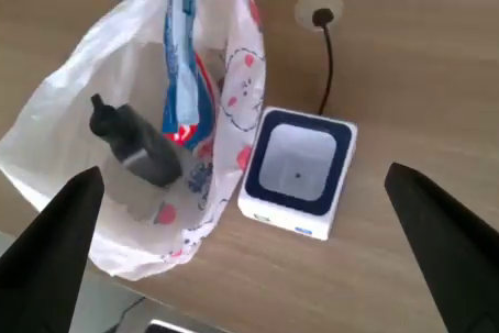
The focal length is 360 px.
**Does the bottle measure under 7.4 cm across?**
Yes

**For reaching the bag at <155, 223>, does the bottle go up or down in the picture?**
Down

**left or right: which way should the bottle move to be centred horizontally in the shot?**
Right

